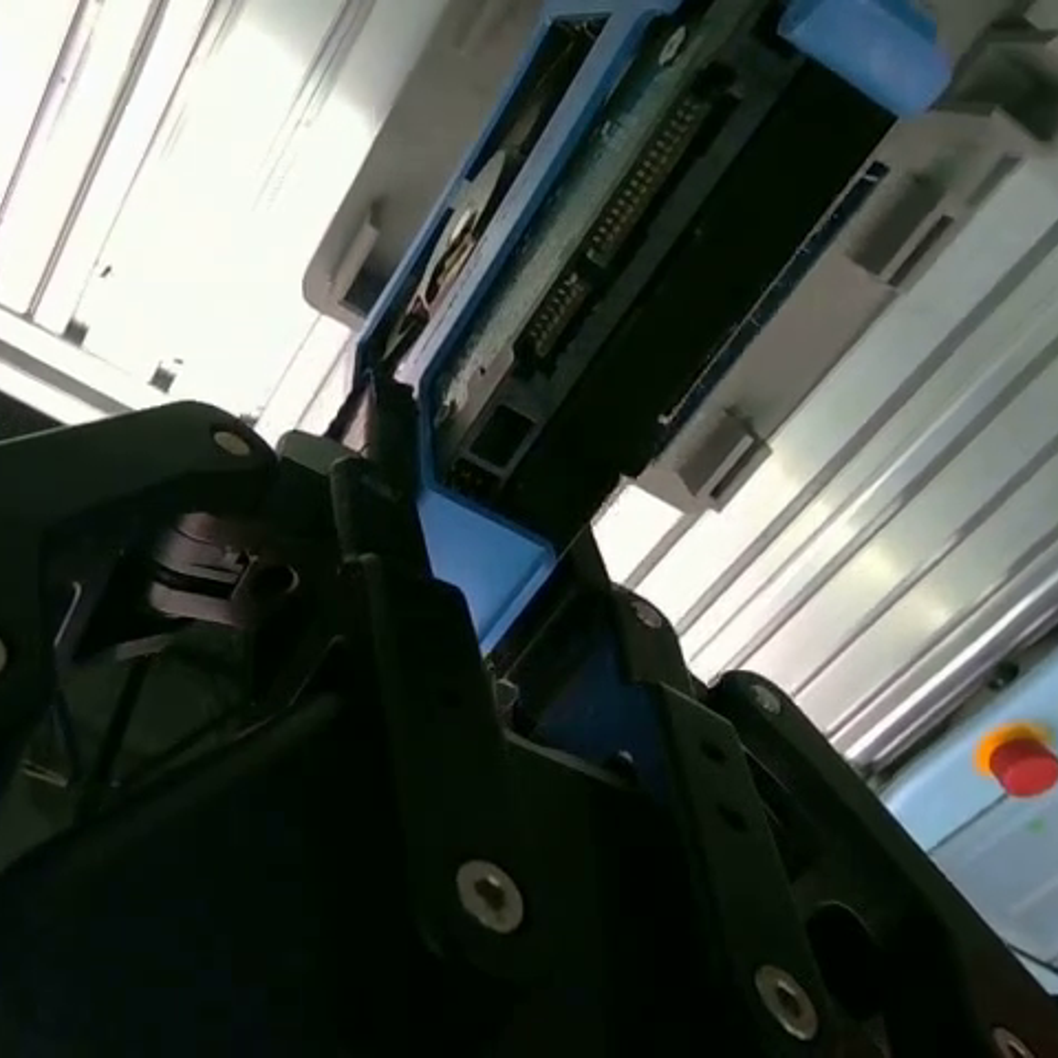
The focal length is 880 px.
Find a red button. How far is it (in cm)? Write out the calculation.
Pixel: (1028, 765)
Opposite edges: (1004, 788), (1046, 746)
Size in pixels = √((1046 - 1004)² + (788 - 746)²) = 59 px
Physical size ≈ 2.9 cm
Distance = focal length · physical size / size in pixels = 880 · 2.9 / 59 = 43.3 cm
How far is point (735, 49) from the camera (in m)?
0.10
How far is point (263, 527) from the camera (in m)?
0.11
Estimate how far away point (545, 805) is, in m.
0.08
